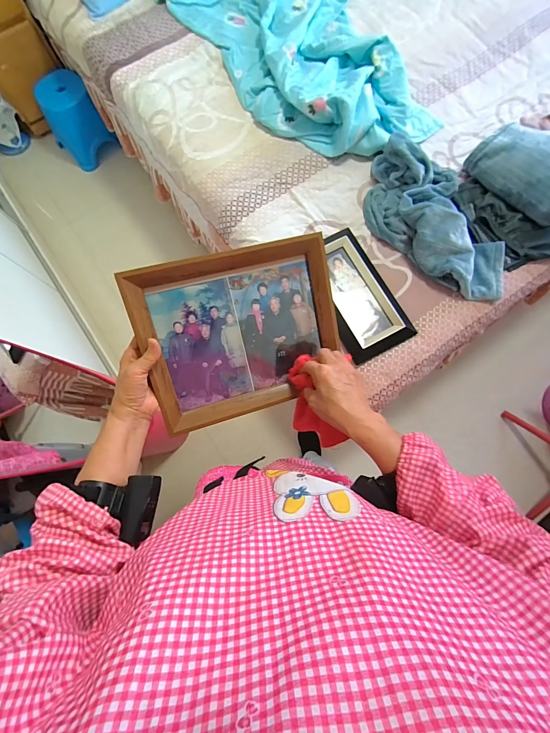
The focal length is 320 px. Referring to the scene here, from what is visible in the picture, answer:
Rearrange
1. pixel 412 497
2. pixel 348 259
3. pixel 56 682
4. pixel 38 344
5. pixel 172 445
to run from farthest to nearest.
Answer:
pixel 172 445 > pixel 38 344 > pixel 348 259 > pixel 412 497 > pixel 56 682

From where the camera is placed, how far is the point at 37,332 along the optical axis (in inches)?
45.09

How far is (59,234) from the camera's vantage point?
165.5cm

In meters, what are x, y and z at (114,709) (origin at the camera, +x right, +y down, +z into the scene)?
(-0.074, 0.159, 0.147)

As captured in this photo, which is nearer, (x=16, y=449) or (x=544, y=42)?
(x=16, y=449)

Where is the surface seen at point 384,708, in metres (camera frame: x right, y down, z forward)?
(0.049, 0.152, 0.141)

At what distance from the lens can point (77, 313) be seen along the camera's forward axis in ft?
4.441

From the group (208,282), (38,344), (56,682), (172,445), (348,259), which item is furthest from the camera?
(172,445)

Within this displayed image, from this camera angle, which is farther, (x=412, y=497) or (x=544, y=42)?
(x=544, y=42)

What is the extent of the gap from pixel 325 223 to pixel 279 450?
91.2cm

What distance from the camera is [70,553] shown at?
1.011ft

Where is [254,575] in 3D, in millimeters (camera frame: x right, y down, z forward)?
(-14, 145, 220)

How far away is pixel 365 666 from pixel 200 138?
1.384 metres

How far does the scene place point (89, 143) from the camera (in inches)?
66.89

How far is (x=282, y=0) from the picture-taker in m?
1.171

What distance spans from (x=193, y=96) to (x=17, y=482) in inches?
57.43

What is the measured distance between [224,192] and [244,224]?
14.0 cm

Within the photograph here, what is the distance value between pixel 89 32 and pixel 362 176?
1241 millimetres

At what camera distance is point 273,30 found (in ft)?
3.850

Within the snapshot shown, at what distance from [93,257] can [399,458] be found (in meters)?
1.771

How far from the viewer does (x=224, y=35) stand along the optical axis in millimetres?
1214

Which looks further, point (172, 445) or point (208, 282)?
point (172, 445)

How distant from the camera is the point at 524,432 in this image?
4.732 feet
